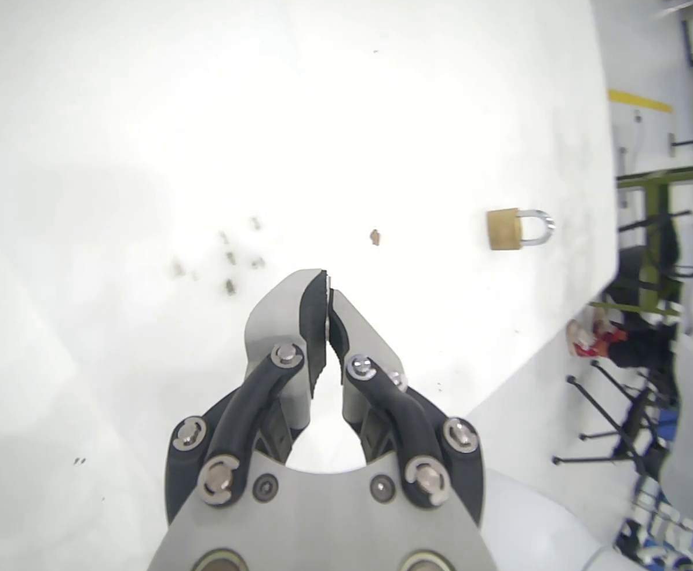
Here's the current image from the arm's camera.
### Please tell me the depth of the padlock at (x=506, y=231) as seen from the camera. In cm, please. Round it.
Approximately 31 centimetres.

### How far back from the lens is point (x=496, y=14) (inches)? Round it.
Close to 12 inches.

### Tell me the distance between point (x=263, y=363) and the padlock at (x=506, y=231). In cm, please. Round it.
It comes to 31 centimetres.

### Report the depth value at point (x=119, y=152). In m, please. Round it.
Roughly 0.14 metres from the viewpoint.

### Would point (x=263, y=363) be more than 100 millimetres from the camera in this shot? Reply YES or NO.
NO

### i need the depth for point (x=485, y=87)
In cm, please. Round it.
I'd estimate 30 centimetres.

